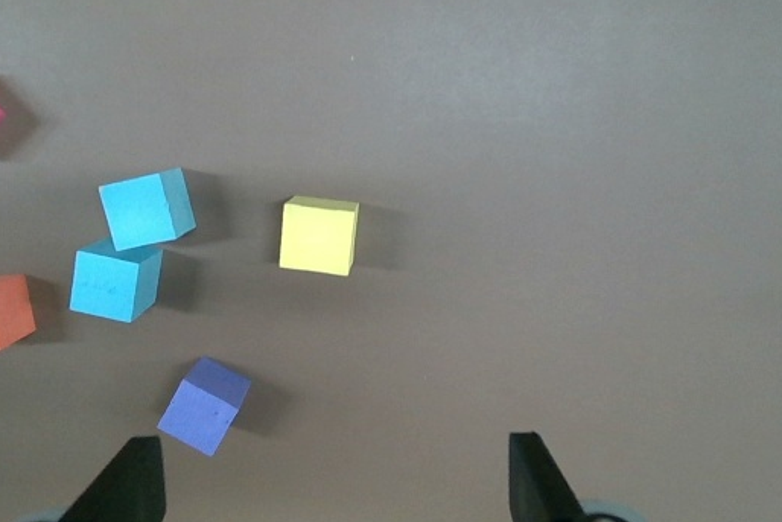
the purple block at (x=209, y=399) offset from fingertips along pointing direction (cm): 38
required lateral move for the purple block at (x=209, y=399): left
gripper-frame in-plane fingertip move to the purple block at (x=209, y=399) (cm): left by 14 / down by 15
